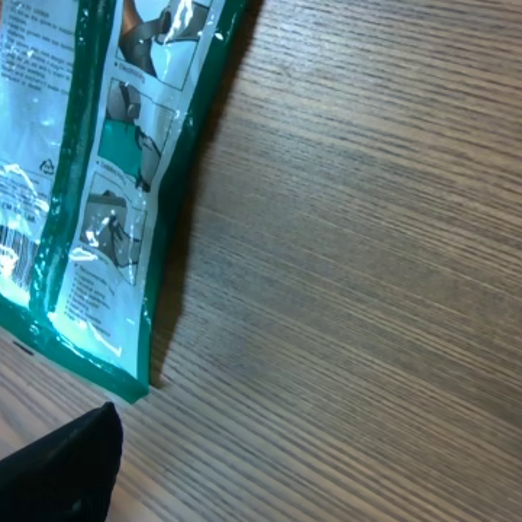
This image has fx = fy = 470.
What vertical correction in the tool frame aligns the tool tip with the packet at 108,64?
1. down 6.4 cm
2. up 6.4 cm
2
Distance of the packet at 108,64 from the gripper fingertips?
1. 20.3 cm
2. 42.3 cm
1
